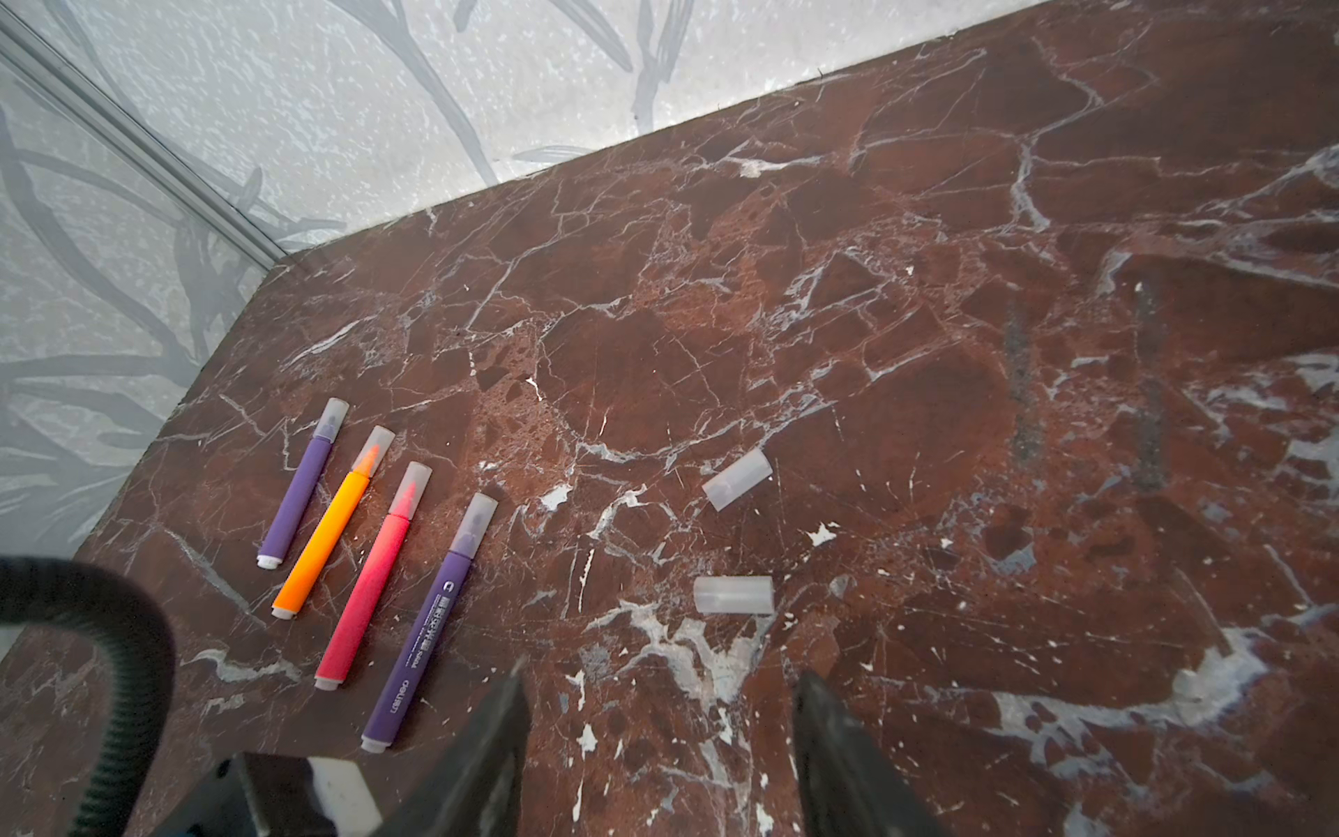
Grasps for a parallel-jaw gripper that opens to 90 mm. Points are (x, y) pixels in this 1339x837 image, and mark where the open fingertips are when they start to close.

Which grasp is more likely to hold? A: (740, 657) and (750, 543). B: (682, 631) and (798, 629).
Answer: A

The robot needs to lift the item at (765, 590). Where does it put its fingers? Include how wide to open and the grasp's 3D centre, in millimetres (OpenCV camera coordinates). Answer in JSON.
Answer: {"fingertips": [[736, 642], [737, 556]], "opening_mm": 37, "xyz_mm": [40, 78, 225]}

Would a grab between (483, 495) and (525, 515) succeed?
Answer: No

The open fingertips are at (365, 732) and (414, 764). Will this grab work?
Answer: No

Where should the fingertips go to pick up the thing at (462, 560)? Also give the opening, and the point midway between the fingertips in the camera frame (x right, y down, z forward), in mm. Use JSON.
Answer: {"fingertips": [[423, 586], [462, 645]], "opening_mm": 52, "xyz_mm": [-125, 106, 278]}

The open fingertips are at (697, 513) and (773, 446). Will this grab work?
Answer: Yes

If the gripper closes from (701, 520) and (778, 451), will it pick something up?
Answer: Yes

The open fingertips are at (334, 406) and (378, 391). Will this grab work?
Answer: No

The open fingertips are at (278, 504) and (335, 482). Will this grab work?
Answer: Yes

